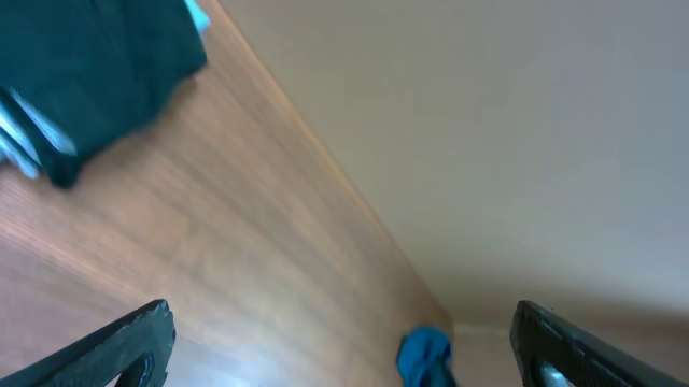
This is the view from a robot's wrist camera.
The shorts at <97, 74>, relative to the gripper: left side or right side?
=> Left.
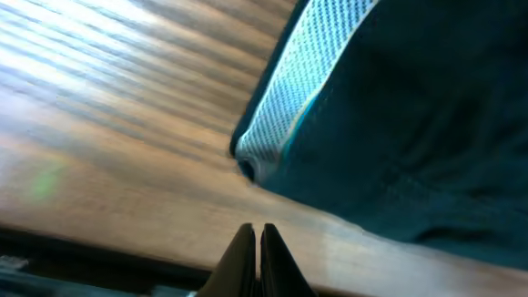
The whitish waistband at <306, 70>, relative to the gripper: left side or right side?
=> Right.
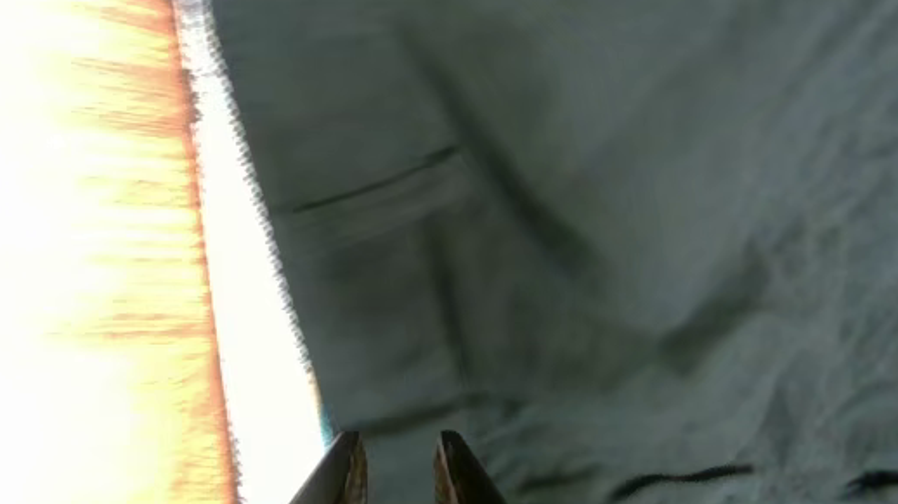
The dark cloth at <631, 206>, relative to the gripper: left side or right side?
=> Right.
